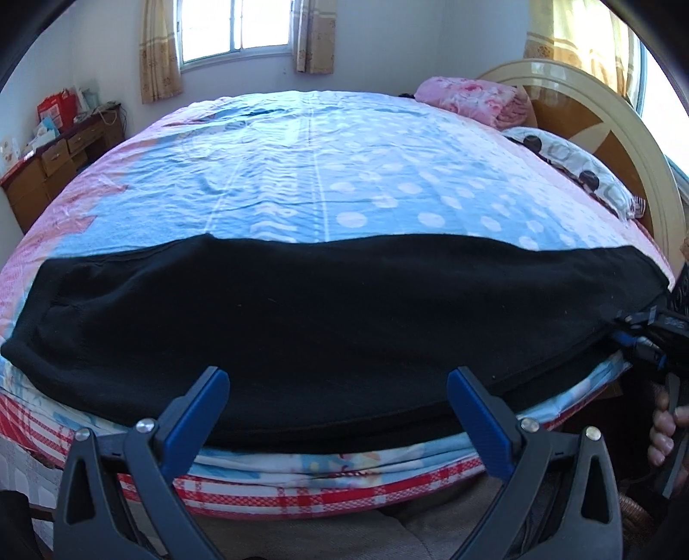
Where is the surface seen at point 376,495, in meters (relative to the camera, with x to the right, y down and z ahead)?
(0.024, 0.119, 0.123)

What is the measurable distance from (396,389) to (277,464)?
80 mm

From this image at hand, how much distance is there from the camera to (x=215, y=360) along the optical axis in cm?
14.3

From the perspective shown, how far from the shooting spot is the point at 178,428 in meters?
0.062

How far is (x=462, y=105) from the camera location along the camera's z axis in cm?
92.1

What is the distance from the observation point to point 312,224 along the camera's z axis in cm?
25.3

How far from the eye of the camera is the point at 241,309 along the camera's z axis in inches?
6.24

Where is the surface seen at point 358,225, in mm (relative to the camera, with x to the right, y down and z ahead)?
(21, -68, 256)

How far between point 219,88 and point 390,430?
8.138 ft

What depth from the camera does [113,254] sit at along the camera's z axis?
0.181 metres

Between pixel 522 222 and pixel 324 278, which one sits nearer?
pixel 324 278

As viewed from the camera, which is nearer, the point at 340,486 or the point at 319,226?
the point at 340,486

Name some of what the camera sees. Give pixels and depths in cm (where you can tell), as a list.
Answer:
- spotted pillow [573, 164]
- bed [327, 172]: 33.8 cm
- black pants [327, 310]: 16.4 cm
- window [234, 28]
- folded pink blanket [469, 100]: 89.0 cm
- wooden dresser [47, 168]

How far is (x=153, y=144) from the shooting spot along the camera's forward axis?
1.449 ft

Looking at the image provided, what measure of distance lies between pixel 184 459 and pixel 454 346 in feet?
0.521

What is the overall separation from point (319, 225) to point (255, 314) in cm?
12.8

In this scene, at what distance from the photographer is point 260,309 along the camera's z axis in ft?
0.524

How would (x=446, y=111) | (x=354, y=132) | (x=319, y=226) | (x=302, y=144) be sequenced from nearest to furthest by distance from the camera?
(x=319, y=226) → (x=302, y=144) → (x=354, y=132) → (x=446, y=111)
